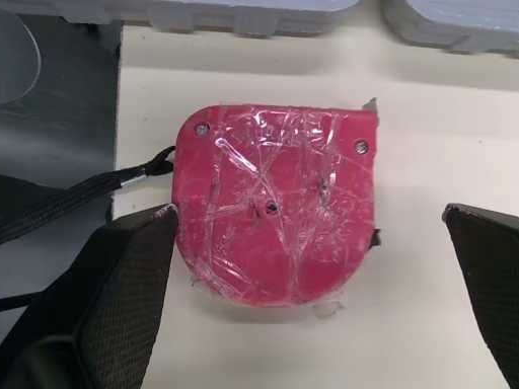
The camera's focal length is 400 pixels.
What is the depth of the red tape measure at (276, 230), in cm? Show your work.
Physical size ≈ 5.5 cm
Edge pixels: (273, 106), (278, 306)
Apparent size = √((278 − 273)² + (306 − 106)²) = 200 px
Distance = focal length × physical size / apparent size = 400 × 5.5 / 200 = 11.0 cm
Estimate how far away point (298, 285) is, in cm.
10.5
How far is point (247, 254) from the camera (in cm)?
10.4
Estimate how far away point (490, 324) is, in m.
0.08
